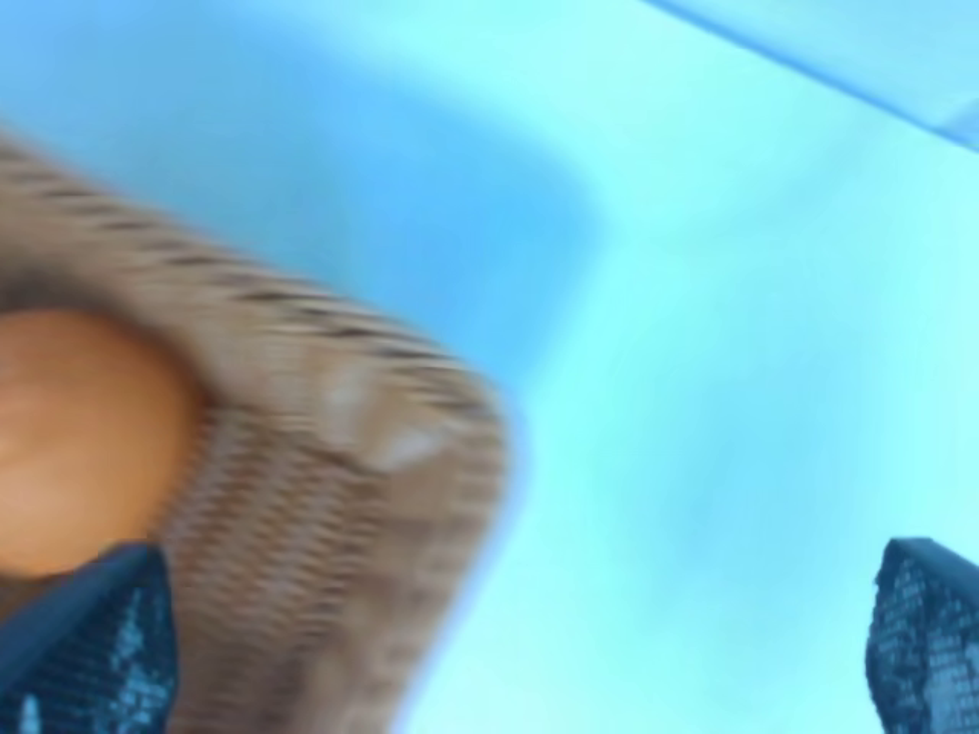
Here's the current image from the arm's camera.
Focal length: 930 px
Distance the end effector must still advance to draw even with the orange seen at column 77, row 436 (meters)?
0.140 meters.
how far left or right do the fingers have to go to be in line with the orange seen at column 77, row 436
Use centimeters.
Left 11.5 centimeters.
